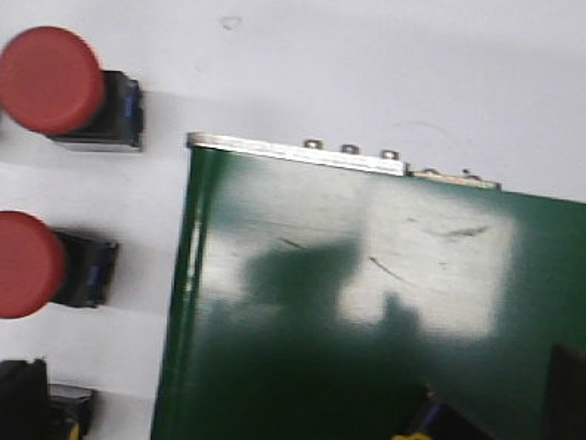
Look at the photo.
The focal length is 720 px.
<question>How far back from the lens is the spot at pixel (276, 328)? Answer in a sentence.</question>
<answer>The spot at pixel (276, 328) lies at roughly 10.0 inches from the camera.</answer>
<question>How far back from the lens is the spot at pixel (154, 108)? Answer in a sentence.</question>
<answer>The spot at pixel (154, 108) lies at roughly 13.0 inches from the camera.</answer>
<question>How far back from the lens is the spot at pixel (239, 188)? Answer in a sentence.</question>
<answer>The spot at pixel (239, 188) lies at roughly 10.1 inches from the camera.</answer>
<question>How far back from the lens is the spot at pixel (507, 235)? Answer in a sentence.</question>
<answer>The spot at pixel (507, 235) lies at roughly 10.0 inches from the camera.</answer>
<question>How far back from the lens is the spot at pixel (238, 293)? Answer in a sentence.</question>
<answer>The spot at pixel (238, 293) lies at roughly 10.1 inches from the camera.</answer>
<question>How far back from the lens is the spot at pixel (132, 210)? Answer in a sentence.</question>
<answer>The spot at pixel (132, 210) lies at roughly 12.8 inches from the camera.</answer>
